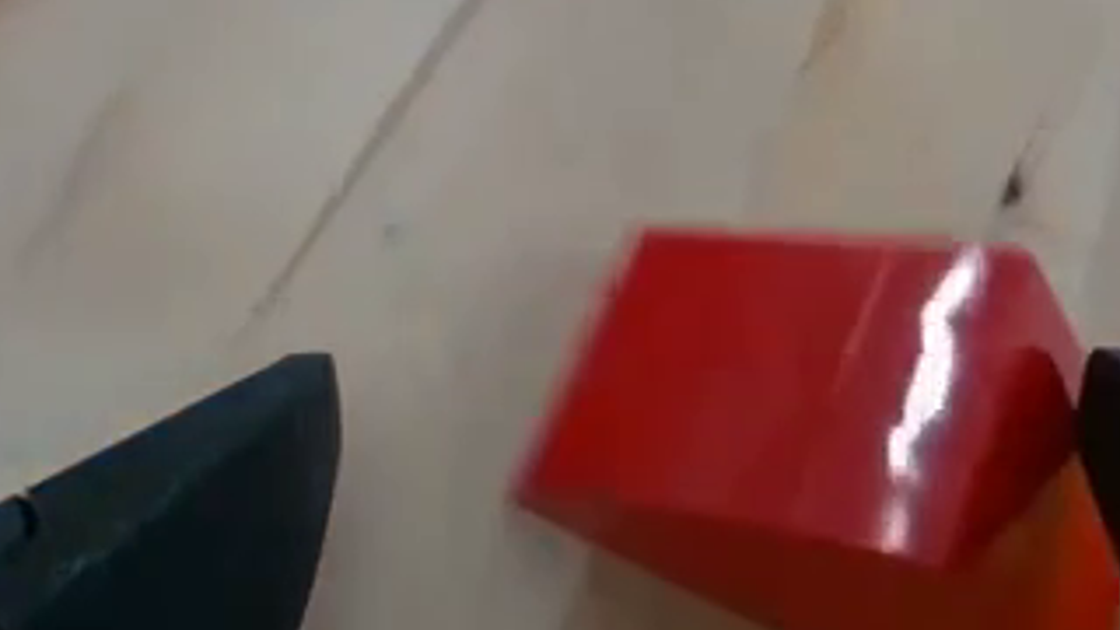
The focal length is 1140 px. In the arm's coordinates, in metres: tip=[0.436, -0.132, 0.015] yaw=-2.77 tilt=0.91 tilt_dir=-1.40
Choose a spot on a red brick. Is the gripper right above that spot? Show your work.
Red brick: pixel (845, 460)
Going straight down, the gripper lands at: (728, 407)
Offset right in the image ≈ 0.007 m
Offset up in the image ≈ -0.008 m
Image right, in the arm's axes = (cos(yaw), sin(yaw)) = (cos(-2.77), sin(-2.77)) = (-0.932, -0.363)
Image up, in the arm's axes = (-sin(yaw), cos(yaw)) = (0.363, -0.932)
Move = offset right × image right + offset up × image up = 0.007 × (-0.932, -0.363) + (-0.008) × (0.363, -0.932) = (-0.009, 0.005) m
Target = tip + move = (0.436, -0.132) + (-0.009, 0.005) = (0.427, -0.127) m
Distance to move = √((-0.009)² + 0.005²) = 0.010 m
Lined up (within 0.02 m)? 0.010 < 0.02, so yes
